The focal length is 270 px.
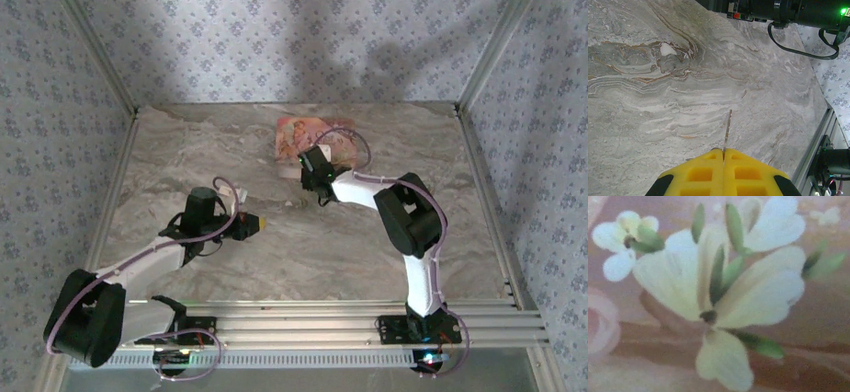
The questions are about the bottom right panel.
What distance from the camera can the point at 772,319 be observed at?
0.06m

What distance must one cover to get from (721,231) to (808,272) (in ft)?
0.07

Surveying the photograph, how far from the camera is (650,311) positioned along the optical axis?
57mm

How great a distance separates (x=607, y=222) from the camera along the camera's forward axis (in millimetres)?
63

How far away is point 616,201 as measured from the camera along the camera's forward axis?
63 mm

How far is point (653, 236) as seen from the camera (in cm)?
6.0

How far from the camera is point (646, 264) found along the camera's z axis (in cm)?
5.9

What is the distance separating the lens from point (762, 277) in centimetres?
5.7

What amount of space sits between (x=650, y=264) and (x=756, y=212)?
0.03 m

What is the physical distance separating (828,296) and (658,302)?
0.04 m

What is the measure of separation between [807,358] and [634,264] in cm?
4.1

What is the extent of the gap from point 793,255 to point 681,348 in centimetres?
3.0

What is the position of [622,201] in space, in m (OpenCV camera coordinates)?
(-0.022, -0.021, 0.063)

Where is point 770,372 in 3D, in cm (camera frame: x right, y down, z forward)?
(1.0, 1.6, 5.4)

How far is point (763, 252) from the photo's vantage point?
0.191 ft

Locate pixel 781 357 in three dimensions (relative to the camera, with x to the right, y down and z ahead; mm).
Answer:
(13, 13, 54)

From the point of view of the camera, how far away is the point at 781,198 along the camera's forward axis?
0.194ft
